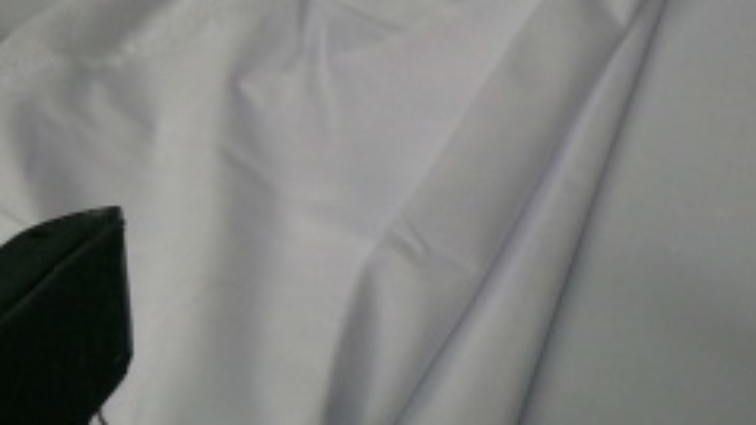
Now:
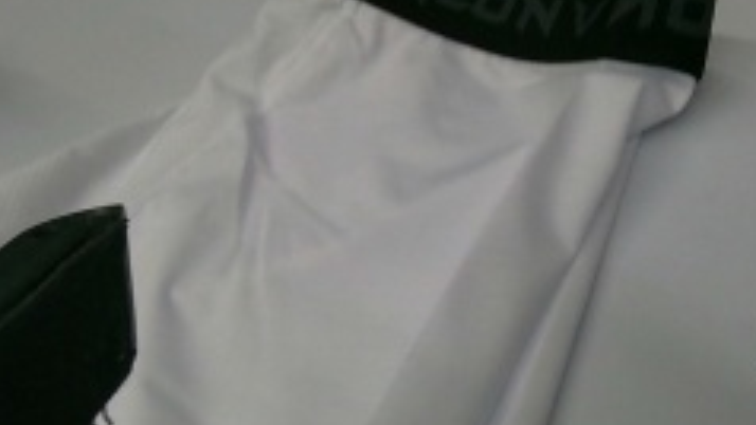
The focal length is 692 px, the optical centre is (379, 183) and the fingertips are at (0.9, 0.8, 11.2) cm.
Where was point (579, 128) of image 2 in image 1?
out of view
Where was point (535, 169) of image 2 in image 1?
out of view
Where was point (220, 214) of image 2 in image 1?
[281, 22]
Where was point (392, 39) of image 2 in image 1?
out of view
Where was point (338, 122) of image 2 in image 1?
out of view
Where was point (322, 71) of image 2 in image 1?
out of view
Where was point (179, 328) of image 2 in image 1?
[250, 111]
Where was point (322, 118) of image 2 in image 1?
out of view
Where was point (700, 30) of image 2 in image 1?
out of view
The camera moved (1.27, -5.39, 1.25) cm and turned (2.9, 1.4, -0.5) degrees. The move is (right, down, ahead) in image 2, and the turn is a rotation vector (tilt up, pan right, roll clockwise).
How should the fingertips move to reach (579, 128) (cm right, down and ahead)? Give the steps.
Match in image 1: out of view, so can't triangulate
Depth ≈ 20.7 cm
Right of the camera = (x − centre x) × depth ÷ focal length = (579 − 379) × 20.7 ÷ 692 = 6.0 cm
Down from the camera = (y − centre y) × depth ÷ focal length = (128 − 183) × 20.7 ÷ 692 = -1.6 cm
Offset = (right, down, depth) − fingertips = (6.0, -1.6, 20.7) − (0.9, 0.8, 11.2) = (5.1, -2.4, 9.5) cm
Is that point where the fingertips would close? no
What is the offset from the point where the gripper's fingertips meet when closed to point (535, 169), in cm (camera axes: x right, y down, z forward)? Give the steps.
Match in image 1: out of view, so can't triangulate
Depth ≈ 19.9 cm
Right of the camera = (x − centre x) × depth ÷ focal length = (535 − 379) × 19.9 ÷ 692 = 4.5 cm
Down from the camera = (y − centre y) × depth ÷ focal length = (169 − 183) × 19.9 ÷ 692 = -0.4 cm
Offset = (right, down, depth) − fingertips = (4.5, -0.4, 19.9) − (0.9, 0.8, 11.2) = (3.6, -1.2, 8.7) cm
Is that point where the fingertips would close? no
